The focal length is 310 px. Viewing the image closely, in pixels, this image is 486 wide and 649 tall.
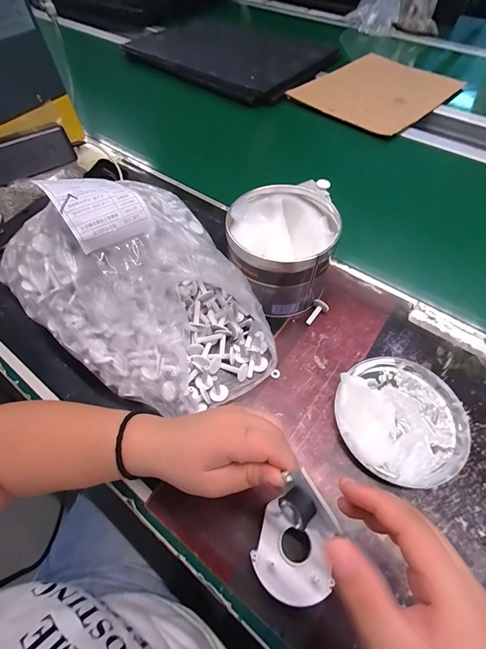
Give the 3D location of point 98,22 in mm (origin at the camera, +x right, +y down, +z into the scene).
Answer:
(-519, -1081, 1107)

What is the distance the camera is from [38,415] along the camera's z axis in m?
0.286

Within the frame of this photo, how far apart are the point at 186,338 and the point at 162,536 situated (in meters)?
0.187

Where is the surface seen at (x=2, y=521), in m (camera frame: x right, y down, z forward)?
(-0.488, 0.398, 0.627)

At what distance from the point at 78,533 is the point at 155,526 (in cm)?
24.0

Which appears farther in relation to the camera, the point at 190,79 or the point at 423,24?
the point at 423,24

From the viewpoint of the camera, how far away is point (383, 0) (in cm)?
89.6

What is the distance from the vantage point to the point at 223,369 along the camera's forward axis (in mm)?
356

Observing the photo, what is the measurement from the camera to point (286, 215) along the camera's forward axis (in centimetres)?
39.1

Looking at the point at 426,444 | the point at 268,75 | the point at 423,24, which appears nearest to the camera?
the point at 426,444

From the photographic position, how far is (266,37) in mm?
1256

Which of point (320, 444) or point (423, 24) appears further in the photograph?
point (423, 24)

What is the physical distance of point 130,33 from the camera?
3.462ft

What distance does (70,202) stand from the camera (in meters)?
0.277

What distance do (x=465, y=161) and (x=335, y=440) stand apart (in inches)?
24.86

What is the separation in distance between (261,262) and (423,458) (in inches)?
9.89

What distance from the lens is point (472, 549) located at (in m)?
0.266

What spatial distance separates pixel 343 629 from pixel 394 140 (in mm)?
769

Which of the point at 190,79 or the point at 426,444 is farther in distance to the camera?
the point at 190,79

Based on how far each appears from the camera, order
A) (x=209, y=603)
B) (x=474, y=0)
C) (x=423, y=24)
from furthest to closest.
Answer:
(x=474, y=0)
(x=423, y=24)
(x=209, y=603)

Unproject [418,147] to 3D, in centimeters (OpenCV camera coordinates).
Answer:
(35.7, -35.9, 63.0)

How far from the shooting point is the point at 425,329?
384 millimetres

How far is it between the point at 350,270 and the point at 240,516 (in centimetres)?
33.7
